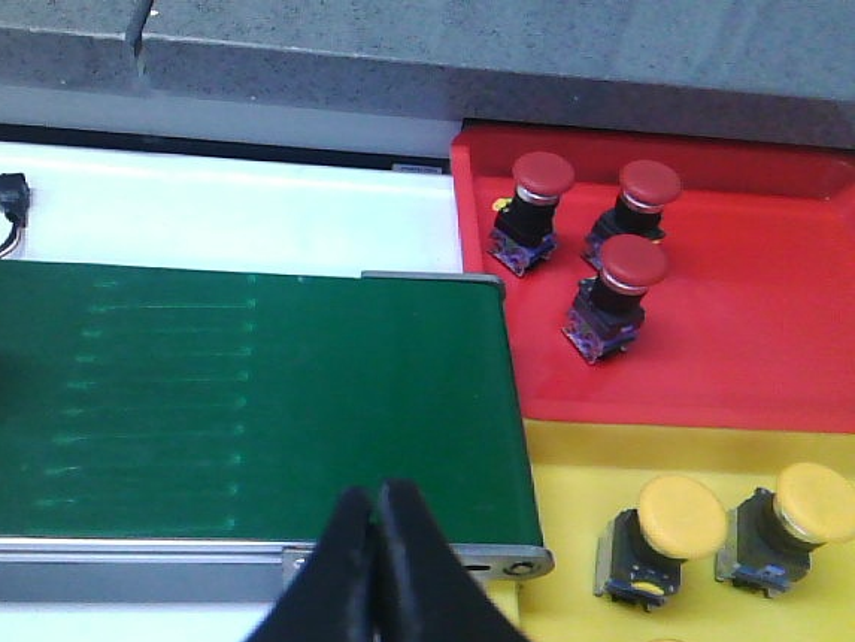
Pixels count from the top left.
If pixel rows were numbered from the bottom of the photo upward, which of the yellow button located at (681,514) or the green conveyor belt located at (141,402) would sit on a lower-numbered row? the yellow button
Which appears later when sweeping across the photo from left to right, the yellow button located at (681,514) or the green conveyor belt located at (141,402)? the yellow button
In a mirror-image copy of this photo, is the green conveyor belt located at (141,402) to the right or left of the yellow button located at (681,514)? right
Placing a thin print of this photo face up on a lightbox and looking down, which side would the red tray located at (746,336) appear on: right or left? right
